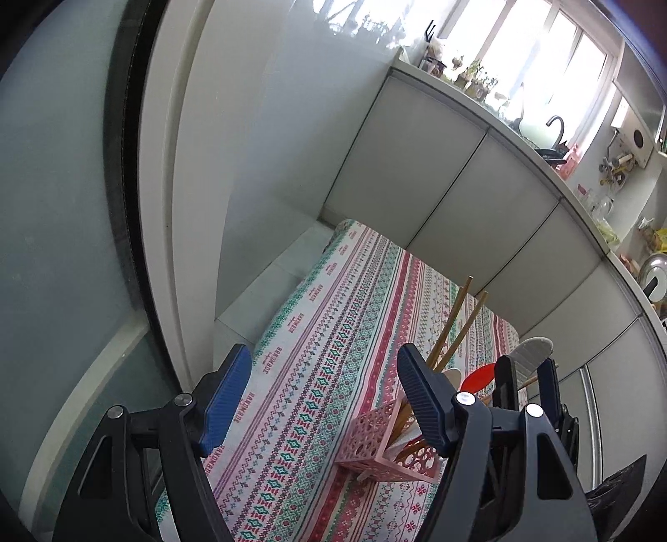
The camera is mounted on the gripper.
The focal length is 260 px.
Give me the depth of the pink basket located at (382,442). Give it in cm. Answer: about 18.8 cm
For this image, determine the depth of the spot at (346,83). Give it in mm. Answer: about 484 mm
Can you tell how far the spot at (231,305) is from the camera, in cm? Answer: about 71.6 cm
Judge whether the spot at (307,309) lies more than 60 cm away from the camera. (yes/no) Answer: no
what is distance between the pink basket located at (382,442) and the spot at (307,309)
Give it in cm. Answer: about 23.5 cm
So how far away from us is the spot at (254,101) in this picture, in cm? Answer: about 11.8 cm
